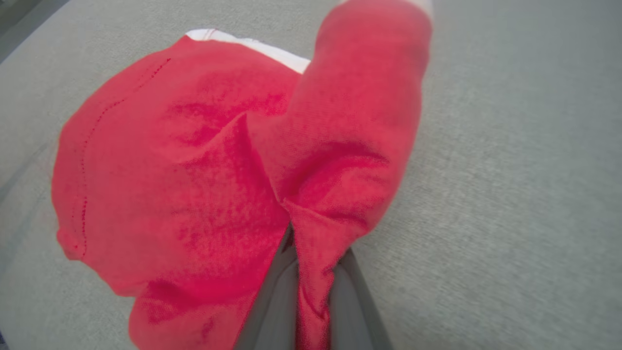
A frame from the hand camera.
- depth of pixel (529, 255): 9.4 centimetres.
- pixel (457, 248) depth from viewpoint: 10.0 centimetres.
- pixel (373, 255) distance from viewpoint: 10.7 centimetres.
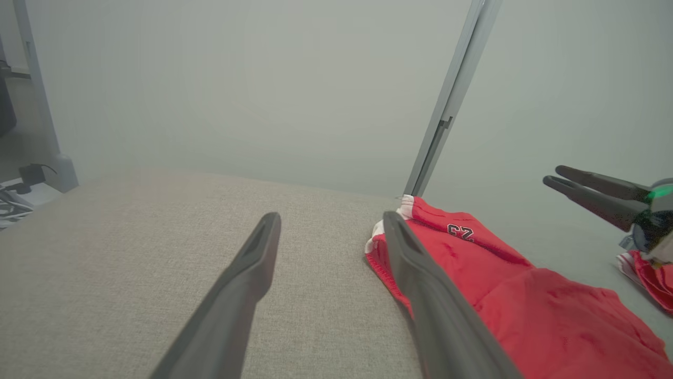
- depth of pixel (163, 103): 60.2 centimetres.
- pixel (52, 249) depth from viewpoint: 23.6 centimetres.
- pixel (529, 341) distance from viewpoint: 23.5 centimetres.
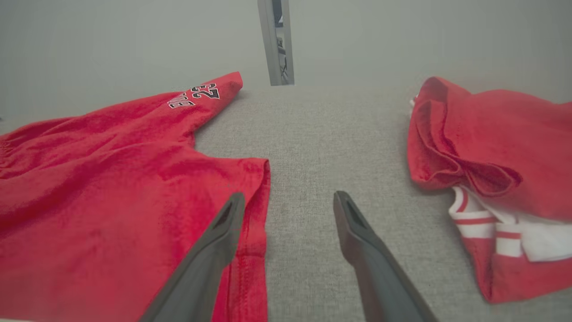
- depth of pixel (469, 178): 13.9 centimetres.
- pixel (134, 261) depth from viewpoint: 13.2 centimetres.
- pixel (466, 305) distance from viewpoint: 11.6 centimetres.
